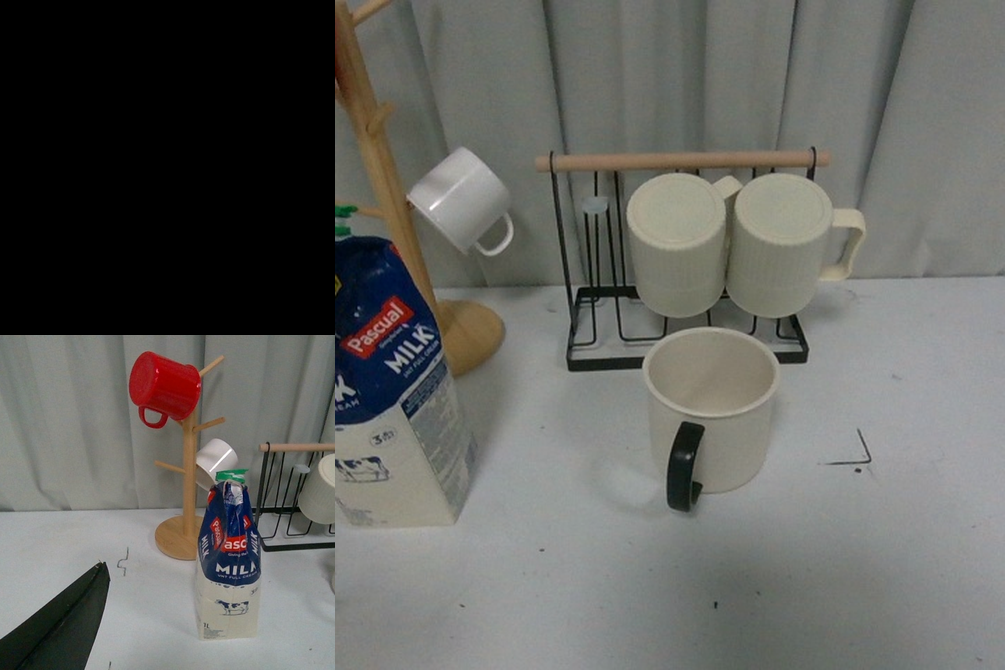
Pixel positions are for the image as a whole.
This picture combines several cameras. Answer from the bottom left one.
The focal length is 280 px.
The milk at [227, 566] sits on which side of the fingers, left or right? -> I'm going with right.
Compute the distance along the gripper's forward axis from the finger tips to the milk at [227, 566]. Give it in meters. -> Roughly 0.130 m ahead of the tips.
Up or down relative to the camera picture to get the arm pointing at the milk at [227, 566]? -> Shift down.
